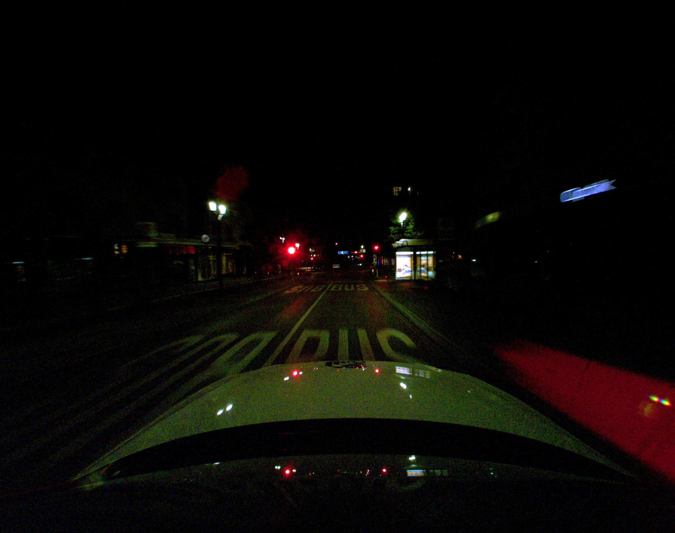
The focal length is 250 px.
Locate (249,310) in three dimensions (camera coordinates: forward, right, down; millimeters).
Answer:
(9116, -3354, 1615)

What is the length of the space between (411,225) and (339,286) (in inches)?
304

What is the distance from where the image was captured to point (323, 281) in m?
22.1

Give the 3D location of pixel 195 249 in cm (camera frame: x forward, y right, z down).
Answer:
(2057, -1197, -123)

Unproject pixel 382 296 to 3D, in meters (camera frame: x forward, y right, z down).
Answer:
(11.73, 1.85, 1.45)

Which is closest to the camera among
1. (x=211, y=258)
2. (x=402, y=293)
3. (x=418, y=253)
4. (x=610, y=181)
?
(x=610, y=181)

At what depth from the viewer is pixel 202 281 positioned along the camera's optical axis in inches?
839

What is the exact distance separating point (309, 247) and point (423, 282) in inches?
1504

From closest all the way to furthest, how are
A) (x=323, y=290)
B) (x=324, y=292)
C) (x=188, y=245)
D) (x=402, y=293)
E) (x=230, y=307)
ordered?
(x=230, y=307) → (x=402, y=293) → (x=324, y=292) → (x=323, y=290) → (x=188, y=245)

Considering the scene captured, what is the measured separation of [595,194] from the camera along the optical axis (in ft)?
21.6

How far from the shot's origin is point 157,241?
9.26 metres

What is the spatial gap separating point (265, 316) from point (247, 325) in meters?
0.98

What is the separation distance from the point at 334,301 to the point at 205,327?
497 cm

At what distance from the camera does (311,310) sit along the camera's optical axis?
8141 millimetres

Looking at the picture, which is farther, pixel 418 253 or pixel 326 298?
pixel 418 253

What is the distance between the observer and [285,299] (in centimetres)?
1173

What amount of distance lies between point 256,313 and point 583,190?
10118 mm

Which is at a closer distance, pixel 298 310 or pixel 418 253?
pixel 298 310

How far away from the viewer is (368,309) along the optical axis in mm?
8443

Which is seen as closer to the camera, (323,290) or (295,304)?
(295,304)

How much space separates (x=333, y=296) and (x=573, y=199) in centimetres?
912

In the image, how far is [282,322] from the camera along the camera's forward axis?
21.9ft

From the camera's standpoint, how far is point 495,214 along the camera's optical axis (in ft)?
36.3
